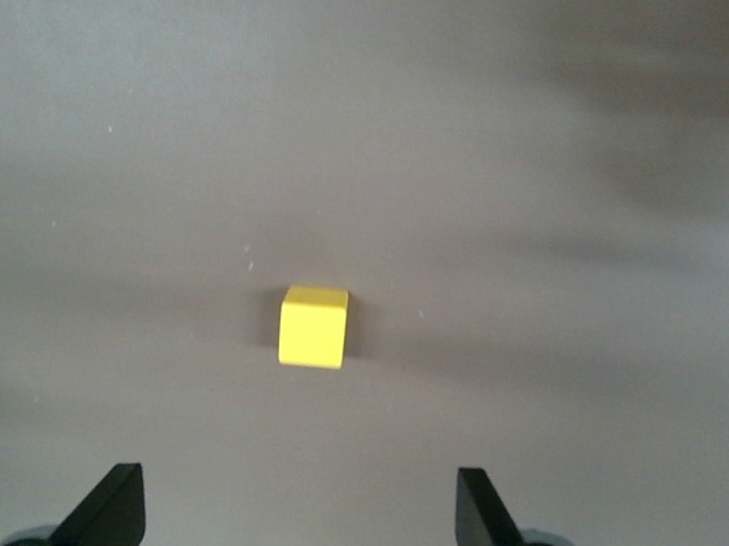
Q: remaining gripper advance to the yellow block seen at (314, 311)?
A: approx. 250 millimeters
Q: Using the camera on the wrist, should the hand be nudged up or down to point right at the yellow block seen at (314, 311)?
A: up
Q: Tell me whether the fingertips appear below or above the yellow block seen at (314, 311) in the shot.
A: below
